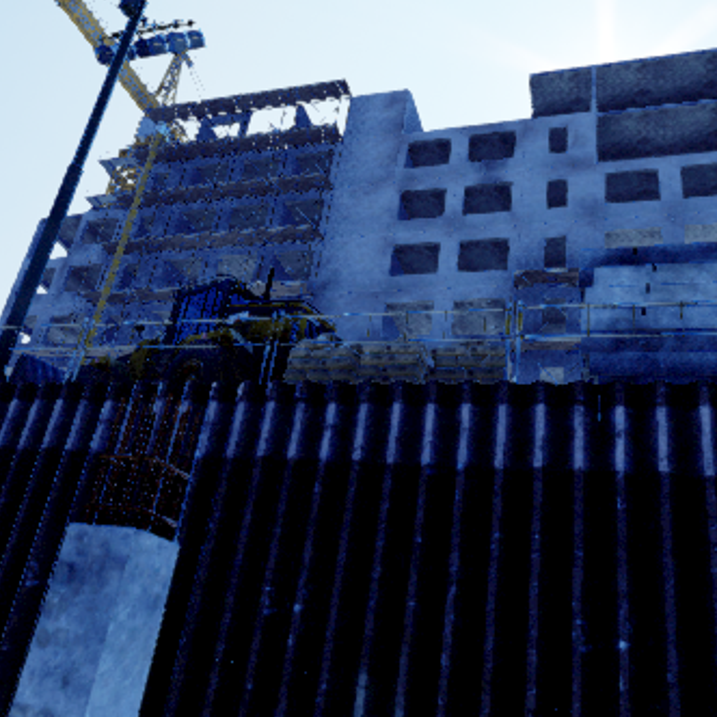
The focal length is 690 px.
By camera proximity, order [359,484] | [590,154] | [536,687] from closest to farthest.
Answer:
[536,687] < [359,484] < [590,154]

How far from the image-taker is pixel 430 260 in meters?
43.3

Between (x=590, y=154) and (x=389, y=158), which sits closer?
(x=590, y=154)

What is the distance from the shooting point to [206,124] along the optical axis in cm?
5197

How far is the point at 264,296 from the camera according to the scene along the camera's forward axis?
16.1 m

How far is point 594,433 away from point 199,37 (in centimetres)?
1577

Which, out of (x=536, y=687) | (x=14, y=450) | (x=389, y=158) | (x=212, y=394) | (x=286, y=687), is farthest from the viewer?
(x=389, y=158)

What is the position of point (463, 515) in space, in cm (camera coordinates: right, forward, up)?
(136, 890, -202)

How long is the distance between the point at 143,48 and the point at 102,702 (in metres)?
18.9

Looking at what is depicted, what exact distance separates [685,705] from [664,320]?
5089mm

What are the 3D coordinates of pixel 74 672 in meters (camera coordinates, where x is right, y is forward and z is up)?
(-1.94, 4.77, -2.15)

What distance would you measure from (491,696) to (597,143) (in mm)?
41553

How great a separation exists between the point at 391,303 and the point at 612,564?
32.2 meters

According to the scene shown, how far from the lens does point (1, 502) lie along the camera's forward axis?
11.3 m

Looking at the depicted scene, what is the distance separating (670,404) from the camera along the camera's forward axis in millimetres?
8729

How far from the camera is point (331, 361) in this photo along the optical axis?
1187 centimetres

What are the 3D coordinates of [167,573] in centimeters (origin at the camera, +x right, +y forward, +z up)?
(-150, 548, -169)

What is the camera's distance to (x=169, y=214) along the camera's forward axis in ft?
160

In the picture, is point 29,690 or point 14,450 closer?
point 29,690

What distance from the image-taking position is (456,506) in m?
8.96

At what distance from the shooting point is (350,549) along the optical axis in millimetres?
9200

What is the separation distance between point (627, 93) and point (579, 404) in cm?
4199

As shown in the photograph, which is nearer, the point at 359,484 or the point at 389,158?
the point at 359,484
